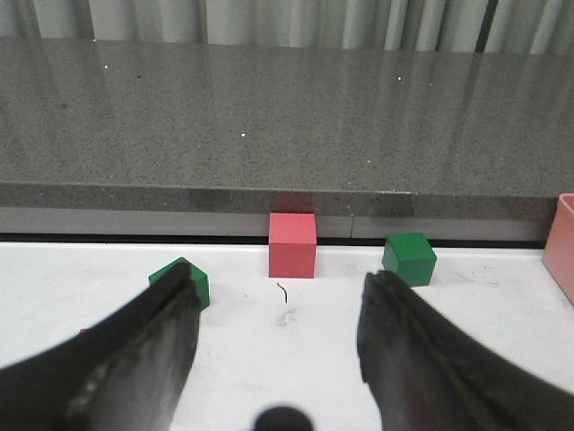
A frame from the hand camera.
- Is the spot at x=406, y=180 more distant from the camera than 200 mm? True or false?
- True
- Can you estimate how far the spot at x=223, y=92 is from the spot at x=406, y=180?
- Around 405 mm
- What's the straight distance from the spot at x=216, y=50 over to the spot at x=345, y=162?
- Around 564 mm
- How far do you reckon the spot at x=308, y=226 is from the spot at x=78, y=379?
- Around 502 mm
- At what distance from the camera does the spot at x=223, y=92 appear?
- Around 833 mm
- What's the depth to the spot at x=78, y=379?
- Around 66 mm
